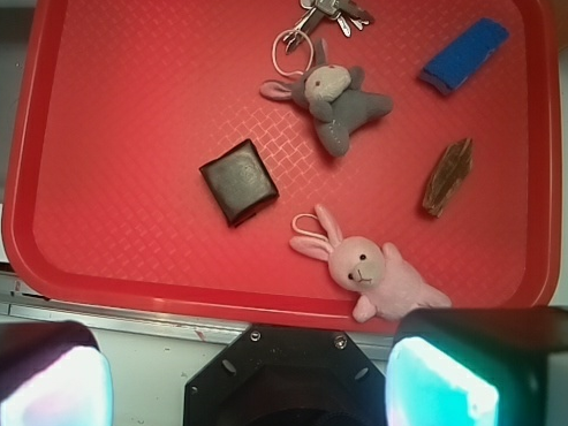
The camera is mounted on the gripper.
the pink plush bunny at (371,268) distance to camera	261 millimeters
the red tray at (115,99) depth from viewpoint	285 millimeters
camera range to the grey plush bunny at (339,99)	267 millimeters
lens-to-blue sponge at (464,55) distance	295 millimeters
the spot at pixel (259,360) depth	261 millimeters
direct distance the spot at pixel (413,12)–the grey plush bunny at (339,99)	118 millimeters
